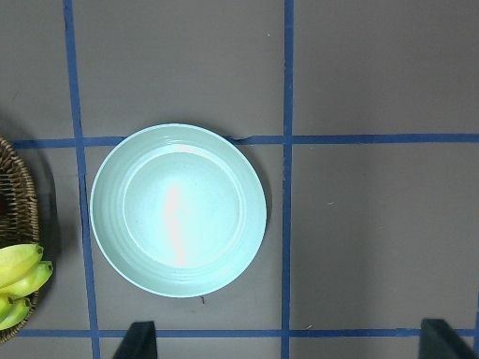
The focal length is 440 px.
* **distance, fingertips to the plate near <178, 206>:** 367 millimetres
